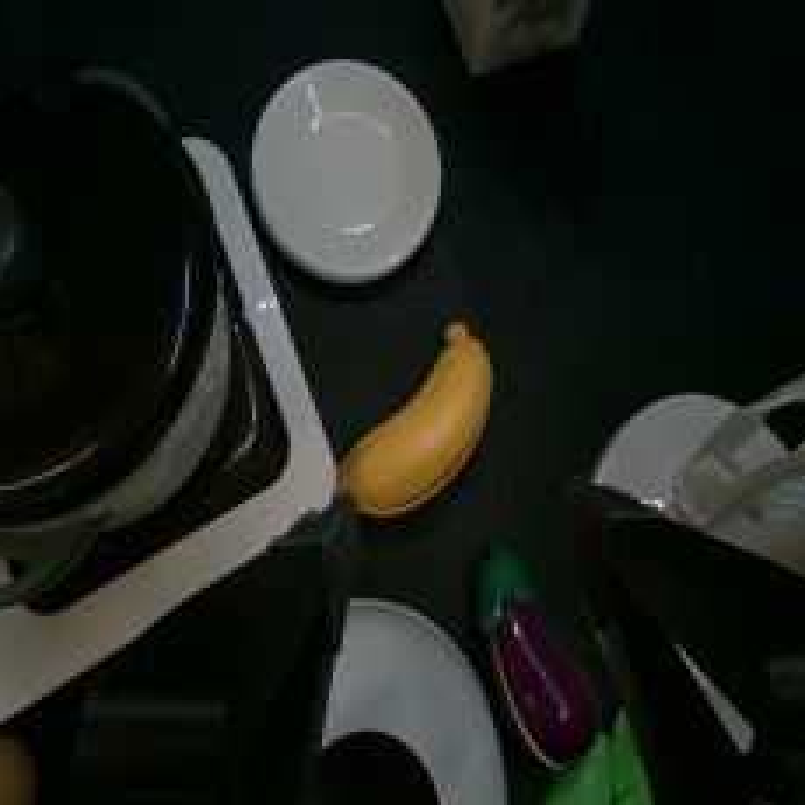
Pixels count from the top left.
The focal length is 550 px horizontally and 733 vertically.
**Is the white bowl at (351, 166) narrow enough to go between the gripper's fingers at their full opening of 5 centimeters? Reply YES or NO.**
NO.

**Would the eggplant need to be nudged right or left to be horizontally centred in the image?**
Left.

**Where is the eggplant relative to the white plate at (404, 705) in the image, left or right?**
Right.

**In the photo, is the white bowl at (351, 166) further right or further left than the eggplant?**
Left.

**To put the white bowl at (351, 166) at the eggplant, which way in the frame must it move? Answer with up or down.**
Down.

